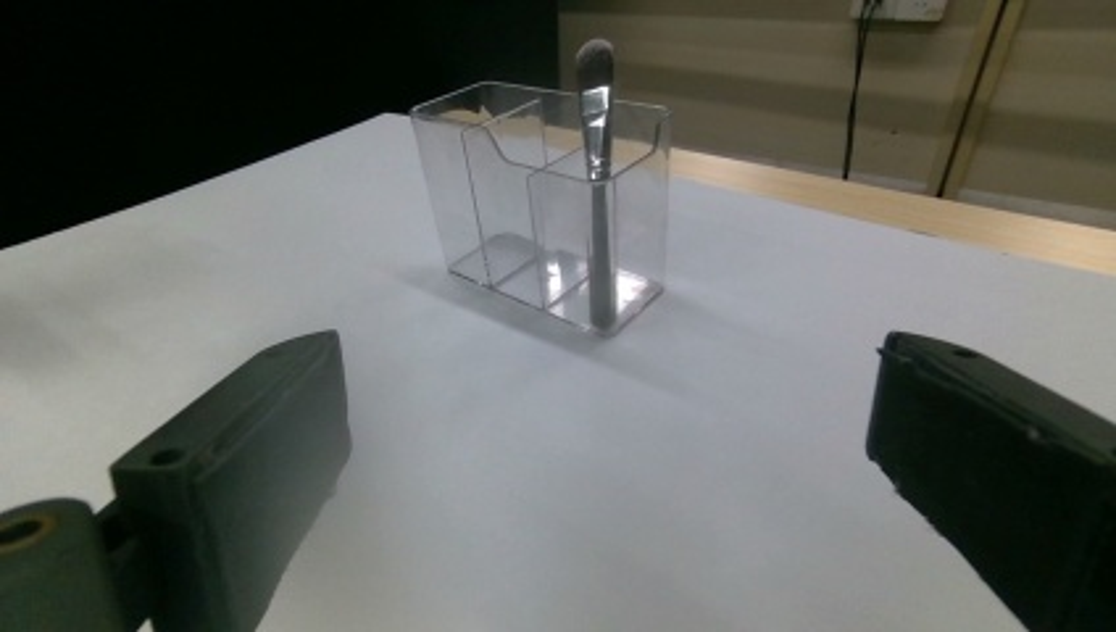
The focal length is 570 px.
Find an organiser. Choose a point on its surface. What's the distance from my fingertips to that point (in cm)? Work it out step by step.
Where the fingertips would meet: pixel (602, 347), depth: about 11.2 cm
Organiser: pixel (551, 235), depth: about 27.4 cm
Forward = object depth - fingertip depth = 27.4 - 11.2 = 16.2 cm
Right of the fingertips: about -1.2 cm
Down from the fingertips: about -4.4 cm
Total distance = sqrt(forward^2 + right^2 + down^2) = sqrt(16.2^2 + (-1.2)^2 + (-4.4)^2) = 16.8 cm
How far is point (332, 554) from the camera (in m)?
0.206
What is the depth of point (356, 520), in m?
0.217
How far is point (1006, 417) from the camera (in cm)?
6.9
